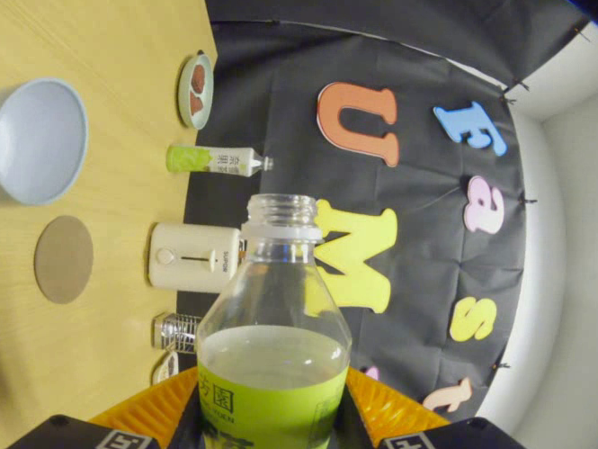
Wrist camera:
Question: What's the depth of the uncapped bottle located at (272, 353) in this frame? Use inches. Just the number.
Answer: 3.4

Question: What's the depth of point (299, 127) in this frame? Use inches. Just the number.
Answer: 34.8

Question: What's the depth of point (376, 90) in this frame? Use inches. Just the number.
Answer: 37.7

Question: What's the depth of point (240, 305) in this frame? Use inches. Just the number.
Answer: 3.8

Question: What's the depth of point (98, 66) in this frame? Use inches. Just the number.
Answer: 10.1

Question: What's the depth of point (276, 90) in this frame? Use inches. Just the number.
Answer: 34.4

